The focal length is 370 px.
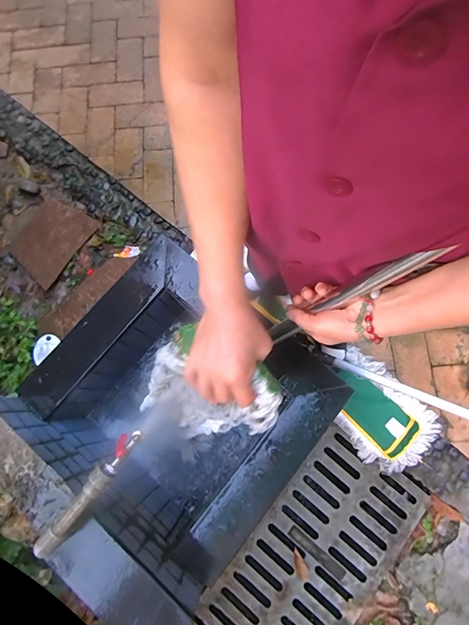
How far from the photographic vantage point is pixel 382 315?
398mm

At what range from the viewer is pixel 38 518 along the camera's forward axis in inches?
29.35

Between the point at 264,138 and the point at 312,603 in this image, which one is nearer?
the point at 264,138

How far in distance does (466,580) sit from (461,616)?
90mm

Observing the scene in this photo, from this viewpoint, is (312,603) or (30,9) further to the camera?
(30,9)

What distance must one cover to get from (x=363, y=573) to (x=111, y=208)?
57.08 inches

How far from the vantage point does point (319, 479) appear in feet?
3.805

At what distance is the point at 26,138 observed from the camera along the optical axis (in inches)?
58.96

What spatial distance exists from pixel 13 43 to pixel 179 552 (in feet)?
6.677

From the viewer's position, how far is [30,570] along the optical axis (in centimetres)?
88.8

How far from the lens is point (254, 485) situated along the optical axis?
2.824 ft

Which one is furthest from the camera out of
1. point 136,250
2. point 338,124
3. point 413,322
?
point 136,250

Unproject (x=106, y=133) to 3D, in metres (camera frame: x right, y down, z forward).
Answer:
(-0.502, -0.709, 1.463)

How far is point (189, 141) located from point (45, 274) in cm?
123.8

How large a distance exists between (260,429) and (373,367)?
820 mm

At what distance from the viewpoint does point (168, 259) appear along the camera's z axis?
0.998m

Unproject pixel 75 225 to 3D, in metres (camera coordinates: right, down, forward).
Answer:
(-0.597, -0.328, 1.412)

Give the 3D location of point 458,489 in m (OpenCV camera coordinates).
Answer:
(0.671, 0.527, 1.116)

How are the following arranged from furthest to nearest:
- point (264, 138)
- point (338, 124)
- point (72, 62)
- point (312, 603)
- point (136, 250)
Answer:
1. point (72, 62)
2. point (136, 250)
3. point (312, 603)
4. point (264, 138)
5. point (338, 124)

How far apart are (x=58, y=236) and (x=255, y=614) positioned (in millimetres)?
1372

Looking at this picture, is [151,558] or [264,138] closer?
[264,138]

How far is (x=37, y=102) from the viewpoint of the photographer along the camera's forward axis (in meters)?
1.522

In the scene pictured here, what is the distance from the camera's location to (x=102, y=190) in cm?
142.8
